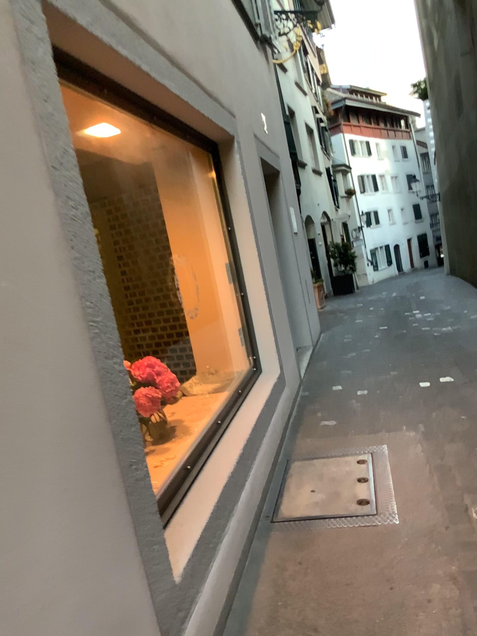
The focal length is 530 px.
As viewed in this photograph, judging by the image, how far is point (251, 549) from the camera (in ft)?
7.57

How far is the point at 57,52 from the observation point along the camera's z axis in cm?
169

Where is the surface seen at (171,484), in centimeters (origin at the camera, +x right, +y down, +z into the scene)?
(-27, 71, 217)

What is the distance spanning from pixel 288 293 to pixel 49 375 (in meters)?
3.86

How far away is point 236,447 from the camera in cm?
262

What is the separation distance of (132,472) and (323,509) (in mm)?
1406

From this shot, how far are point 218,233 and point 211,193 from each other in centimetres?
29

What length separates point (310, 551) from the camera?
2.23 m

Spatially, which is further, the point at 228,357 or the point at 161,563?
the point at 228,357

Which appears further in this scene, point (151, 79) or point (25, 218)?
point (151, 79)

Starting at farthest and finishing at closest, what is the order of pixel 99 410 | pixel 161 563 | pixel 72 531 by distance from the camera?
pixel 161 563 → pixel 99 410 → pixel 72 531

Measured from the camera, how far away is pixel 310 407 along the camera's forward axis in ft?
13.5

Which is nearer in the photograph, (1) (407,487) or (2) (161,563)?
(2) (161,563)

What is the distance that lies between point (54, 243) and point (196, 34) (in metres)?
2.37

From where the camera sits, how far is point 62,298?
1253mm

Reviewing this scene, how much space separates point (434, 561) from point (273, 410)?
4.97ft

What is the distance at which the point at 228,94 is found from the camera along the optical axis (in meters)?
3.81

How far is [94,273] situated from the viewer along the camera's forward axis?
55.9 inches

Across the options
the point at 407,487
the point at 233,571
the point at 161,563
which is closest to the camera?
the point at 161,563

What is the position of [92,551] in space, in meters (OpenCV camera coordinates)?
(-0.33, 0.54, 1.19)

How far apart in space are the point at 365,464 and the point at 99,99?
228cm

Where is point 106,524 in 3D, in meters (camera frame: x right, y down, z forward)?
(-0.32, 0.51, 1.27)

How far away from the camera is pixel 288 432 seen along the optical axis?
3617 mm
